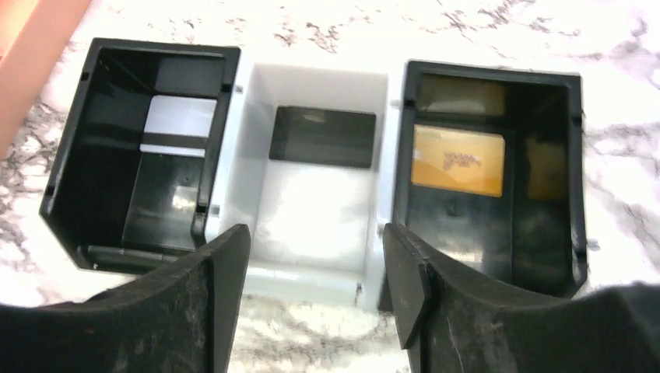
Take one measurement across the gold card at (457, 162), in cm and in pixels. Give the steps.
Physical span ≈ 5.4 cm
Opposite edges: (454, 190), (462, 130)
Apparent span = √((462 − 454)² + (190 − 130)²) = 61 px
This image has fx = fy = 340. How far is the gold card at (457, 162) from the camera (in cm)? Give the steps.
Distance = focal length × physical span / apparent span = 340 × 5.4 / 61 = 30.1 cm
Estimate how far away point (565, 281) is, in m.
0.211
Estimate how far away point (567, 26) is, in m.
0.321
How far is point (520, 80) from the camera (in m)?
0.235
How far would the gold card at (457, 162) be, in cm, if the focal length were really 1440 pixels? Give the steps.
Distance = focal length × physical span / apparent span = 1440 × 5.4 / 61 = 127.5 cm
